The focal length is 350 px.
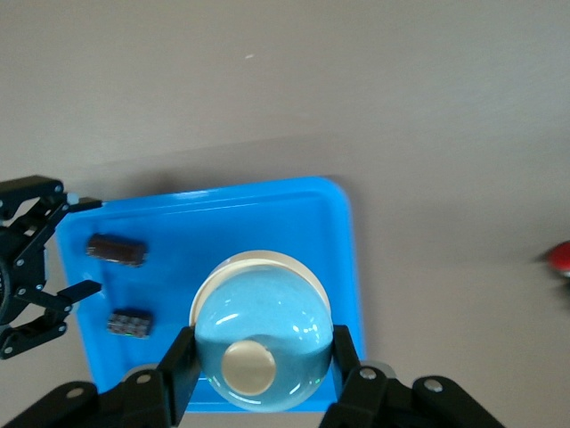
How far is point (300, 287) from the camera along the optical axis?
135mm

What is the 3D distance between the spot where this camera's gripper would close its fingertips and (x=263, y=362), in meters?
0.04

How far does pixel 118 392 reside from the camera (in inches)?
4.38

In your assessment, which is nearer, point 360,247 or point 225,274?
point 225,274

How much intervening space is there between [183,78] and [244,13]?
9.0 cm

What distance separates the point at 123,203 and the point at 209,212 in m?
0.09

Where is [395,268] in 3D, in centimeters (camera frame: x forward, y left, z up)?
(37.0, -11.7, -5.7)

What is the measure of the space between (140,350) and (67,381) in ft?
0.43

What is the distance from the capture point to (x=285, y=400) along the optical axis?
0.13 m

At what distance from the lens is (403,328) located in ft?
1.25

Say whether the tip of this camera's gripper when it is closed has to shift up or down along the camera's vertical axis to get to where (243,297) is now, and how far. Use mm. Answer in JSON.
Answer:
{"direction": "up", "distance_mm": 29}

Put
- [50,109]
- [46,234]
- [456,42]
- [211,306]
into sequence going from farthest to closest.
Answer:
[50,109], [456,42], [46,234], [211,306]

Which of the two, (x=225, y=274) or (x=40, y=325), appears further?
(x=40, y=325)

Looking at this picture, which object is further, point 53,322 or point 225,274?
point 53,322

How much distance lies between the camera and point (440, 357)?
0.38 metres

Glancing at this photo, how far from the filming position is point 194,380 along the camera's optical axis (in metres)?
0.14

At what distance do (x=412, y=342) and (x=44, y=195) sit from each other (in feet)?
1.27

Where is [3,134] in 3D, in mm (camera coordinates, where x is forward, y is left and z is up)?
(409, 340, 97)

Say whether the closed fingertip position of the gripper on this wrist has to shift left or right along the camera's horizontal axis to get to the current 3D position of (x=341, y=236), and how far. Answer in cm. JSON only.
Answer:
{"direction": "right", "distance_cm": 6.5}

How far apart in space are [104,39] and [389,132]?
1.044 feet

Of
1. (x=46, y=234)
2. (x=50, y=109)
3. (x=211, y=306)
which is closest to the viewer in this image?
(x=211, y=306)

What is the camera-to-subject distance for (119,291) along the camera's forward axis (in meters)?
0.43

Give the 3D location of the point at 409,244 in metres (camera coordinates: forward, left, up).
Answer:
(0.363, -0.129, -0.031)

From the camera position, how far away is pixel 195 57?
35.7cm

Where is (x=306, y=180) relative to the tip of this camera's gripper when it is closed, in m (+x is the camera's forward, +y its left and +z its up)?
(0.169, -0.030, 0.093)

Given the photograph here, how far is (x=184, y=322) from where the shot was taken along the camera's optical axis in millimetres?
422

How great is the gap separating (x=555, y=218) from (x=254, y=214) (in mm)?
303
